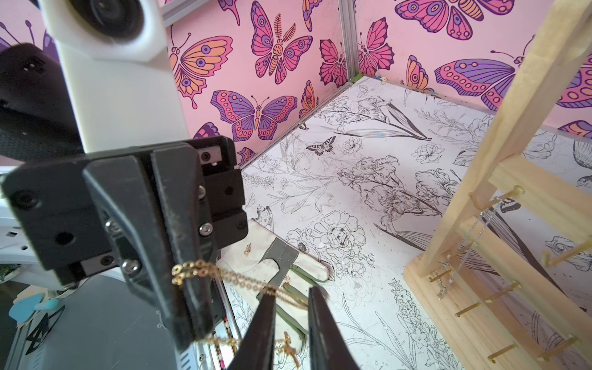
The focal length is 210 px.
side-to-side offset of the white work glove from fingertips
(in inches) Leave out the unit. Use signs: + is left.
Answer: 4.4
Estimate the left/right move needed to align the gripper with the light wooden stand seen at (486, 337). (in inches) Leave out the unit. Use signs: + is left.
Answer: -10.3
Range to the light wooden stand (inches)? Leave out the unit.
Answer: 11.0
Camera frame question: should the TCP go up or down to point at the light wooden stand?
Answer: down
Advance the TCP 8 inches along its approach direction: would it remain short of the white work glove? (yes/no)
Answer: Yes.
